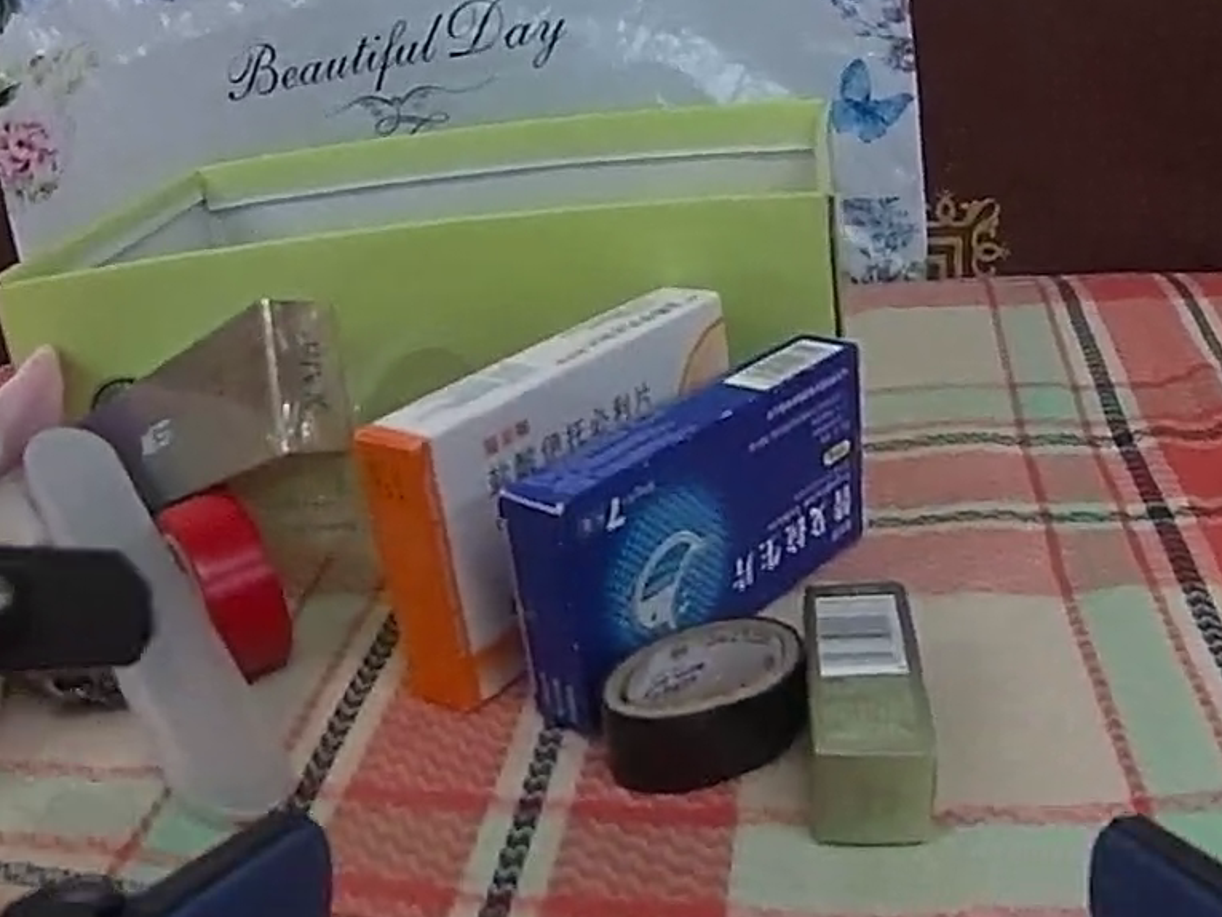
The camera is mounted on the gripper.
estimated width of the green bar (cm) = 2.2
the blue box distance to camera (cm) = 26.4
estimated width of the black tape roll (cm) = 4.2
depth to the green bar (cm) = 21.6
